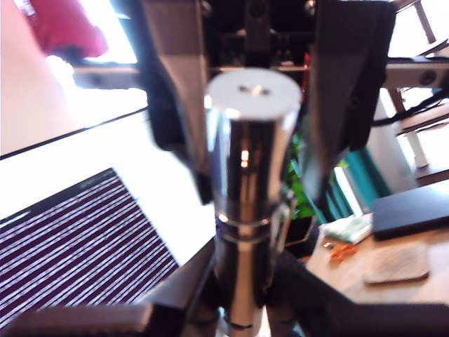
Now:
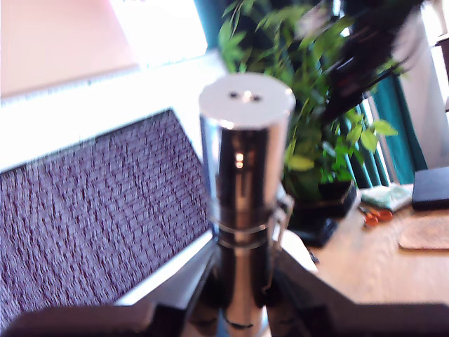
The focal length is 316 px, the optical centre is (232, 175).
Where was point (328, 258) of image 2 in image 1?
hidden
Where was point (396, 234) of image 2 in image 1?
[361, 269]
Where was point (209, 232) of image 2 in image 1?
hidden
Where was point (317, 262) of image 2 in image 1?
hidden
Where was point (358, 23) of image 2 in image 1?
moved
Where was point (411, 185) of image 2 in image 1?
[370, 215]
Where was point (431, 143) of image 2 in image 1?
[390, 169]
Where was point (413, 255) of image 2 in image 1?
[379, 289]
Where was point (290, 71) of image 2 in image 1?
hidden
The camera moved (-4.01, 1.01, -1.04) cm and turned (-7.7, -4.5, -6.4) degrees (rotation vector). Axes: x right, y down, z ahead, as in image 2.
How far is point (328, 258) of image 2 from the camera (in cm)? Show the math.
Match in image 1: hidden, so can't triangulate
Estimated depth ≈ 60.1 cm
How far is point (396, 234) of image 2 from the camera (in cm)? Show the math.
Match in image 1: (361, 269)
Lens distortion: small
Without the rotation = (361, 269) rotated by (7.7, 4.5, 6.4) degrees = (377, 242)
Disparity in x = 377 - 396 = -19 px
Pixels from centre = 377 - 232 = 145 px
Depth = (focal length · move right - pixels from centre · move ahead) / disparity = (316 · (-4.01) - 145 · (-1.04)) / (-19) = (-1267.16 - (-150.8)) / (-19) = -1116.36 / (-19) = 58.8 cm
